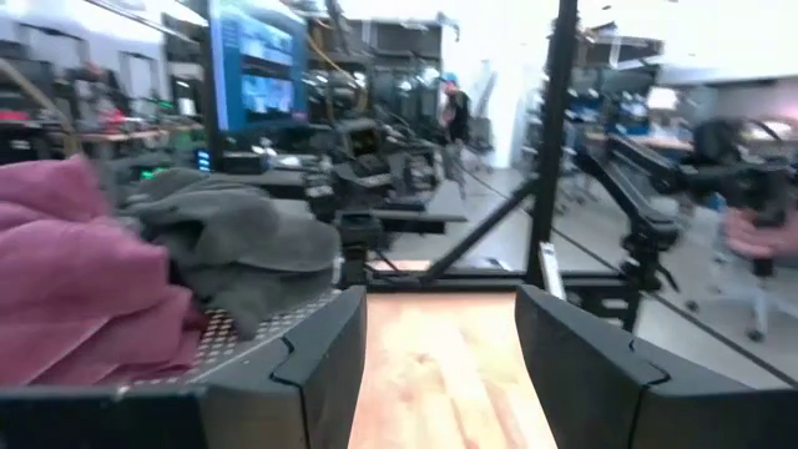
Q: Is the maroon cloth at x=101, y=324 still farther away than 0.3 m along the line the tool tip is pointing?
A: Nope.
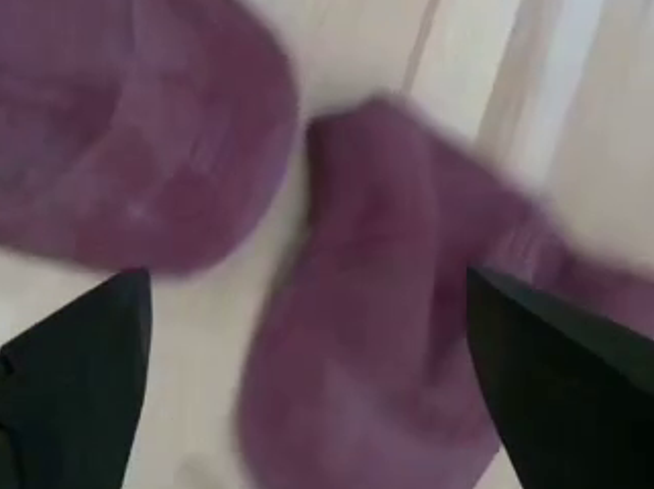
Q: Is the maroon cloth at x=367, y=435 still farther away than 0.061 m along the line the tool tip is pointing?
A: Yep.
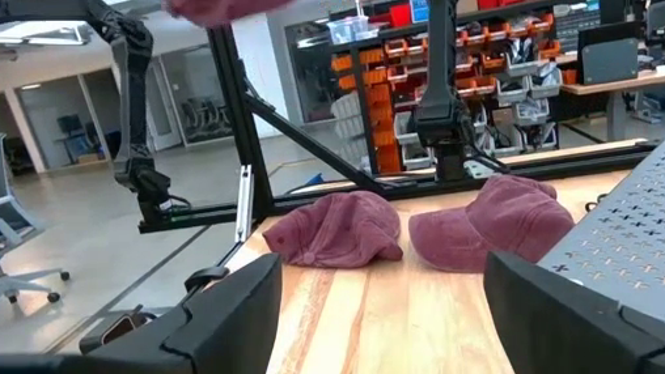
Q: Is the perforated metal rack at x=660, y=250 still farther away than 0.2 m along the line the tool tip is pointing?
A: Nope.
